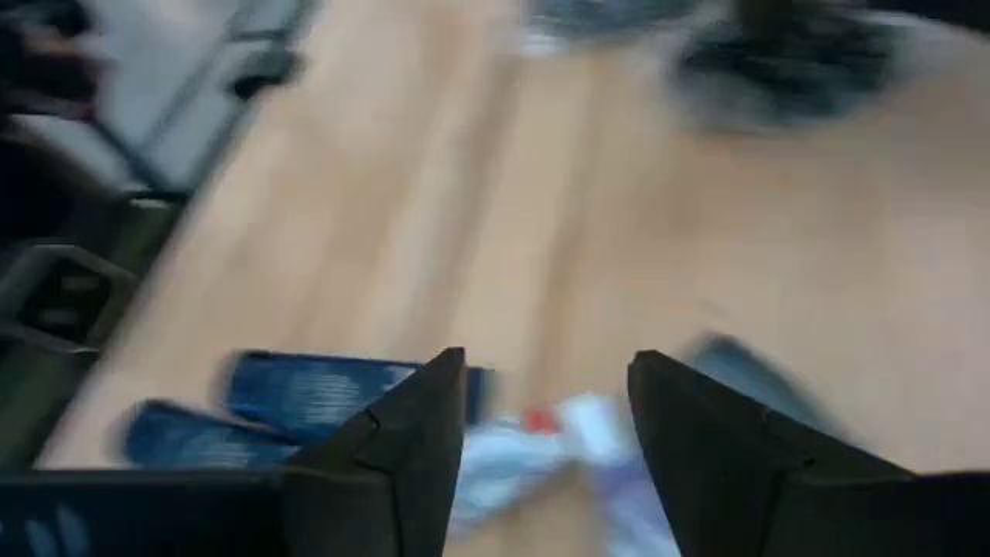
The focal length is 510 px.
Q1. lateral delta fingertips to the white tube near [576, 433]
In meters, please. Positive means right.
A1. +0.016

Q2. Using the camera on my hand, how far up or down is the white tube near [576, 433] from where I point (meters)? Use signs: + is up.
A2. -0.053

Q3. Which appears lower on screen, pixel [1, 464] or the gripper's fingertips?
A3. pixel [1, 464]

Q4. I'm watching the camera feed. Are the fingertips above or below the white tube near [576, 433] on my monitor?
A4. above

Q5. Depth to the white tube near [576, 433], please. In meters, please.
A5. 0.171

